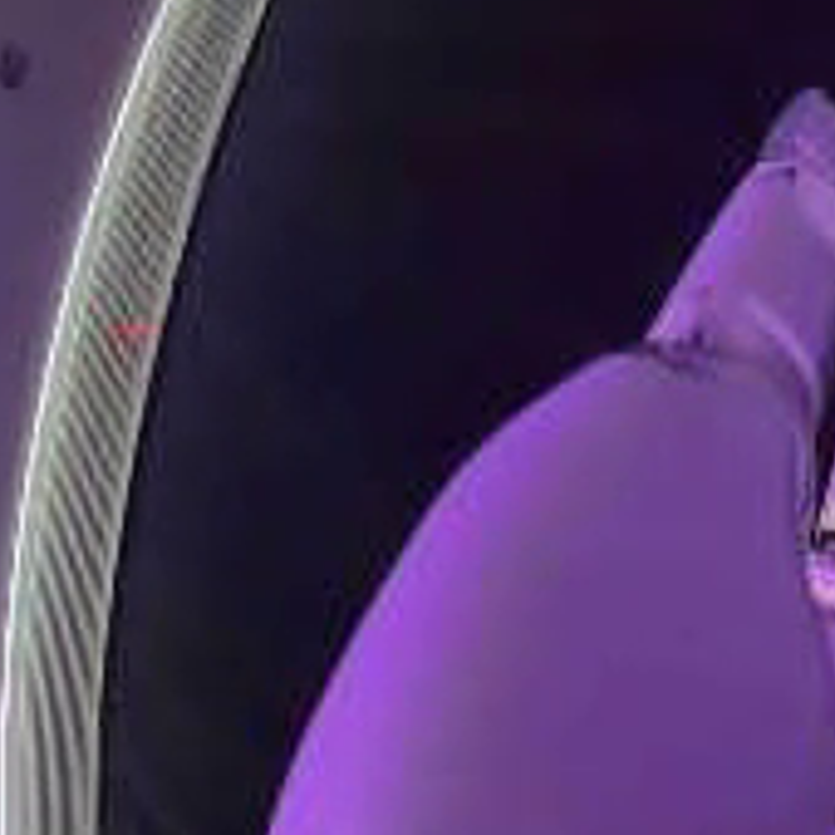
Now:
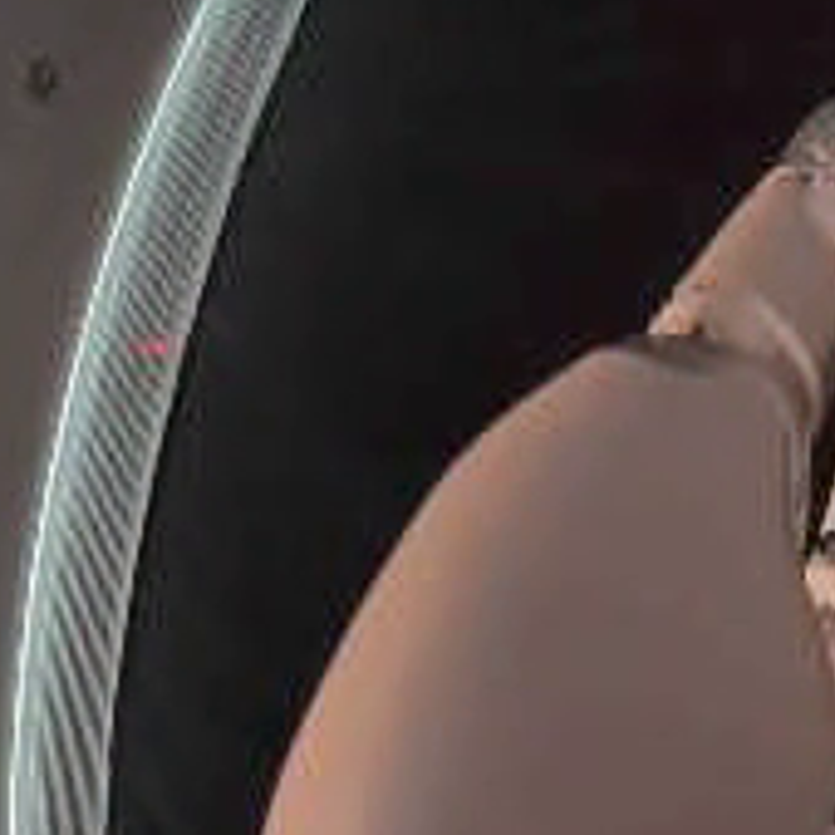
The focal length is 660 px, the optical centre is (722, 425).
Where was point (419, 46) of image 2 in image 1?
[391, 18]
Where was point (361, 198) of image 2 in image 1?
[334, 173]
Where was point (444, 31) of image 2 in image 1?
[415, 2]
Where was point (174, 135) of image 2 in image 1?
[145, 121]
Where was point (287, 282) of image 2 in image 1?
[262, 262]
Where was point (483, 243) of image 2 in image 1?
[458, 208]
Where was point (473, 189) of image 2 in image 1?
[447, 155]
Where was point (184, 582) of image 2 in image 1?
[167, 571]
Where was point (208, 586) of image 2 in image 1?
[191, 574]
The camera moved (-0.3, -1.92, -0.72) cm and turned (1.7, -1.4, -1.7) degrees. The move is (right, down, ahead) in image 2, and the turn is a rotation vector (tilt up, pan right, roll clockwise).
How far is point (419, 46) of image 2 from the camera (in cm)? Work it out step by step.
Match in image 1: (391, 18)
Lens distortion: too large to triangulate
Depth ≈ 99.6 cm
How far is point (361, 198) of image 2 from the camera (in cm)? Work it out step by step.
Match in image 1: (334, 173)
Lens distortion: too large to triangulate
Depth ≈ 95.1 cm
